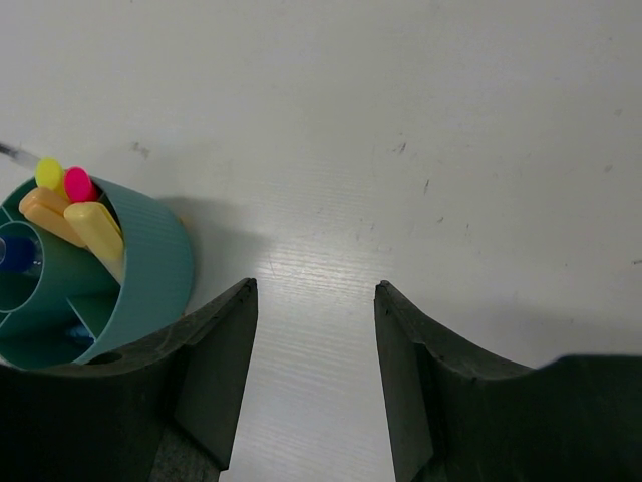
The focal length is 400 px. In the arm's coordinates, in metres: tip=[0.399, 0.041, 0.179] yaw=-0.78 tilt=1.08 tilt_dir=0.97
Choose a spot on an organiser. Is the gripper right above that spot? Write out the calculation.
Organiser: pixel (150, 271)
Spot straight below the gripper: (388, 299)
Offset right in the image: about -0.160 m
Offset up in the image: about 0.018 m
Image right, in the arm's axes = (cos(yaw), sin(yaw)) = (cos(-0.78), sin(-0.78)) = (0.711, -0.703)
Image up, in the arm's axes = (-sin(yaw), cos(yaw)) = (0.703, 0.711)
Move = offset right * image right + offset up * image up = -0.160 * (0.711, -0.703) + 0.018 * (0.703, 0.711) = (-0.101, 0.125) m
Target = tip + move = (0.399, 0.041) + (-0.101, 0.125) = (0.298, 0.166) m
Length of the move = sqrt((-0.101)^2 + 0.125^2) = 0.161 m
Lined up (within 0.02 m)? 0.161 >= 0.02, so no
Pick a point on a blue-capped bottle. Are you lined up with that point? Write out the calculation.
Blue-capped bottle: pixel (15, 253)
Spot straight below the gripper: (388, 299)
Offset right in the image: about -0.215 m
Offset up in the image: about 0.025 m
Image right, in the arm's axes = (cos(yaw), sin(yaw)) = (cos(-0.78), sin(-0.78)) = (0.711, -0.703)
Image up, in the arm's axes = (-sin(yaw), cos(yaw)) = (0.703, 0.711)
Move = offset right * image right + offset up * image up = -0.215 * (0.711, -0.703) + 0.025 * (0.703, 0.711) = (-0.135, 0.169) m
Target = tip + move = (0.399, 0.041) + (-0.135, 0.169) = (0.264, 0.210) m
Length of the move = sqrt((-0.135)^2 + 0.169^2) = 0.216 m
Lined up (within 0.02 m)? 0.216 >= 0.02, so no
